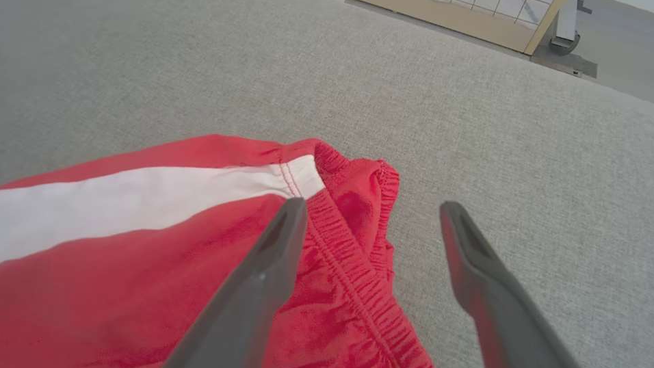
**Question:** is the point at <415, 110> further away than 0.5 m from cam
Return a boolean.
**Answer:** false

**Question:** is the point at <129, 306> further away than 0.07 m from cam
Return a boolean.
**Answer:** true

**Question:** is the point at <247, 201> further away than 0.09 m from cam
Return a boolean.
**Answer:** true

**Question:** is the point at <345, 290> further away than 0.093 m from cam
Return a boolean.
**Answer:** true

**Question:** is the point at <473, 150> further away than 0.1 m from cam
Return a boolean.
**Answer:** true

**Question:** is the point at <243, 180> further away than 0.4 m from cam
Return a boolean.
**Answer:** false

